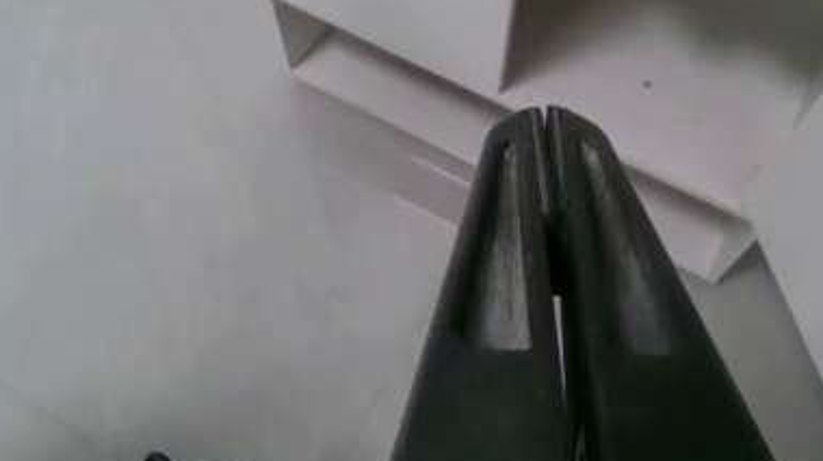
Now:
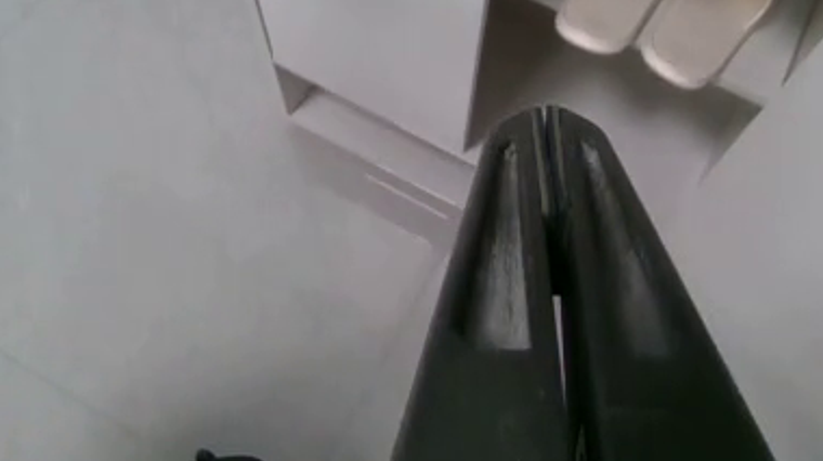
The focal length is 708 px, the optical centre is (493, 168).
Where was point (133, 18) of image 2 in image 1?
out of view
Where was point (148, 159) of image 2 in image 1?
[126, 122]
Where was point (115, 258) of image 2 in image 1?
[83, 235]
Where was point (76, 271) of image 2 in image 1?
[36, 250]
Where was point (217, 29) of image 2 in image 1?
out of view
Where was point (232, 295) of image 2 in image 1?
[219, 277]
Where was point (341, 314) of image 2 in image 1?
[348, 300]
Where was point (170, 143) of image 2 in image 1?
[152, 105]
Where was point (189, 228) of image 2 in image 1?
[170, 200]
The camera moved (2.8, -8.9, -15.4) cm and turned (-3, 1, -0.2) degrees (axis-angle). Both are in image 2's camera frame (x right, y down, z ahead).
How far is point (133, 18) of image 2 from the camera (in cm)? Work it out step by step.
Same point in image 1: out of view, so can't triangulate
Depth ≈ 111.5 cm
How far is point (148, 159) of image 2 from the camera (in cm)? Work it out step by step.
Same point in image 1: (126, 122)
Lens distortion: small
Without the rotation = (126, 122) rotated by (3, -1, 0.2) degrees = (109, 83)
Disparity in y = 83 - 159 = -76 px
Pixels from centre = 83 - 168 = -85 px
Depth = (focal length · move down - pixels from centre · move ahead) / disparity = (708 · (-8.9) - (-85) · (-15.4)) / (-76) = (-6301.2 - 1309) / (-76) = -7610.2 / (-76) = 100.1 cm
